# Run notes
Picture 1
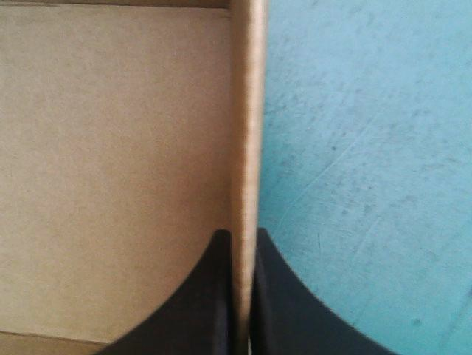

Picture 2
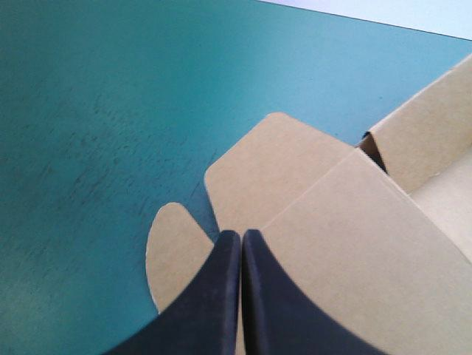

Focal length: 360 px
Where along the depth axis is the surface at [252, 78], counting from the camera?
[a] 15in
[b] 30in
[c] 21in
c
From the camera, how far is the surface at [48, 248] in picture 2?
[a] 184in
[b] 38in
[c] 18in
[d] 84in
c
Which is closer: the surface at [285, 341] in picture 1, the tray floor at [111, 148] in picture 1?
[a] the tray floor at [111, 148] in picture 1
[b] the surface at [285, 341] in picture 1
b
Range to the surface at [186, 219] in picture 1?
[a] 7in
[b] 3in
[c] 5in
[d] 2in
a
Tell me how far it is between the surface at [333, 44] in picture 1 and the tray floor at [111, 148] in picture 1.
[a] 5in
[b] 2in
a
